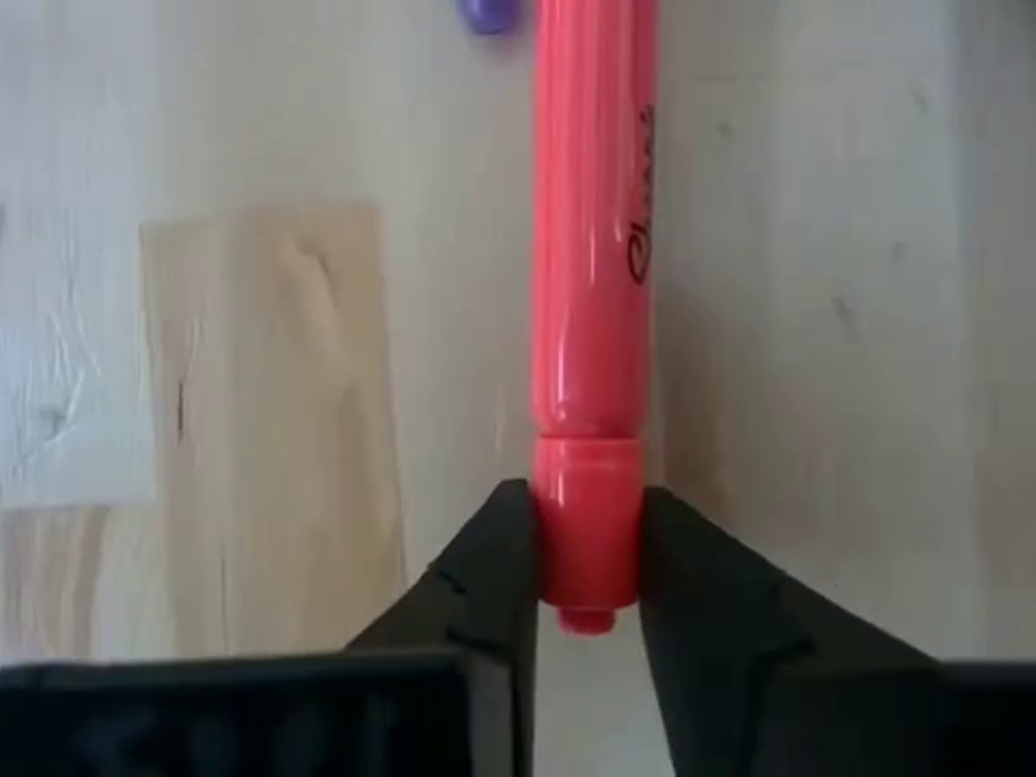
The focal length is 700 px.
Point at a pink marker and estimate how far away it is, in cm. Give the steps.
Pixel: (594, 257)
Opposite edges: (535, 315), (647, 317)
Apparent span = √((647 - 535)² + (317 - 315)²) = 112 px
True span ≈ 1.5 cm
Depth = focal length × true span / apparent span = 700 × 1.5 / 112 = 9.4 cm
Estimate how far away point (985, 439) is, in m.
0.100
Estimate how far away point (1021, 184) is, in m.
0.098
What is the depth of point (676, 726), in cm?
8.1
